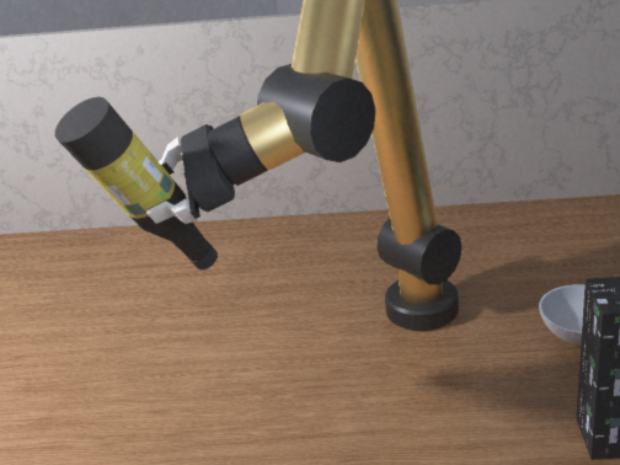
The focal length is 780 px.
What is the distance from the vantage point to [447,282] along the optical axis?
1185 mm

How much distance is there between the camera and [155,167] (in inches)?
31.56

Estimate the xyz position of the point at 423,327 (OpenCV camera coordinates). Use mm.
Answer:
(167, 140, 1131)

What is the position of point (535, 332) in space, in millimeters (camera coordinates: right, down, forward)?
(325, 145, 1102)

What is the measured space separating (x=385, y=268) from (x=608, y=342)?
54.7 centimetres

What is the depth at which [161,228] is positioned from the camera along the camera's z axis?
83.0 centimetres

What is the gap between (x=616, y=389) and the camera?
2.710 ft

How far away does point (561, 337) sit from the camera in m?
1.049

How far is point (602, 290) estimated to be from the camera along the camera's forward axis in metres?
0.819

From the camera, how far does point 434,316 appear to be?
1.123 m

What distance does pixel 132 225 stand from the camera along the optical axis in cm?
156.9

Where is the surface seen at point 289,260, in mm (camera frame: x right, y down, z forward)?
(-35, 49, 1374)

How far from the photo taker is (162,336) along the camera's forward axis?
47.41 inches
